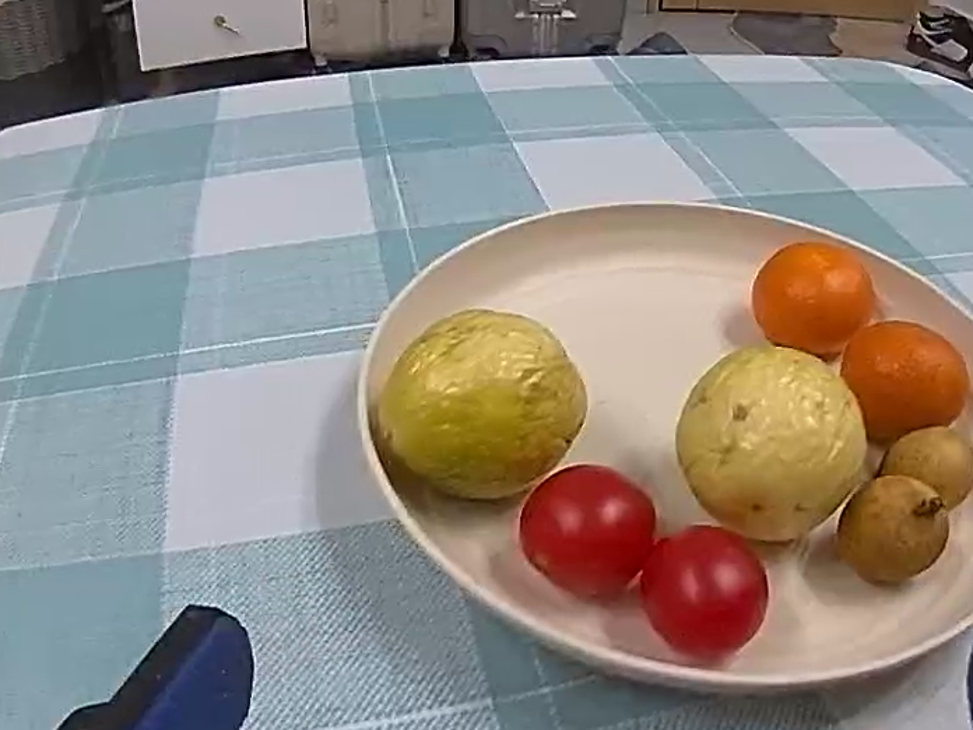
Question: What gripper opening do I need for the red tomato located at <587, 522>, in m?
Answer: 0.036 metres

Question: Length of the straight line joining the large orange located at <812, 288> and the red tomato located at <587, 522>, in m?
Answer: 0.144 metres

